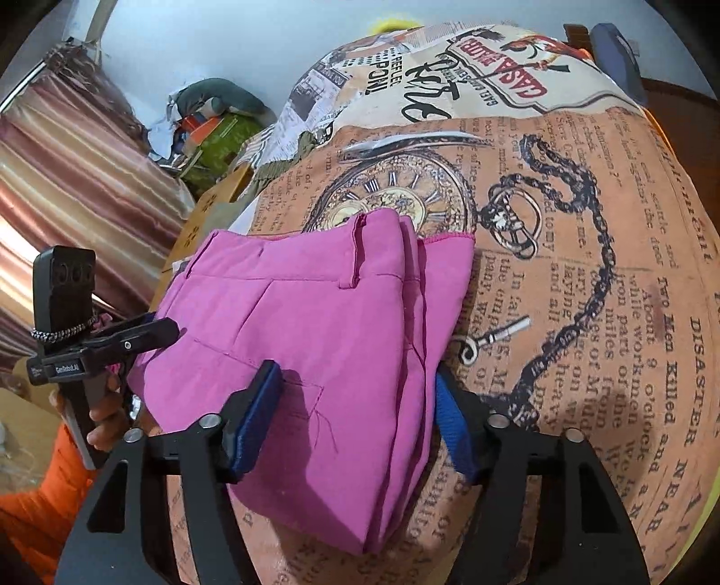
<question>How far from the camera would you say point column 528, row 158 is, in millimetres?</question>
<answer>157 mm</answer>
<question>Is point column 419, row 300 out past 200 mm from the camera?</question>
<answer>No</answer>
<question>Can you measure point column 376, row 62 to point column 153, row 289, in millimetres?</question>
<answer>1668 mm</answer>
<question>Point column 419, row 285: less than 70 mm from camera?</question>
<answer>No</answer>
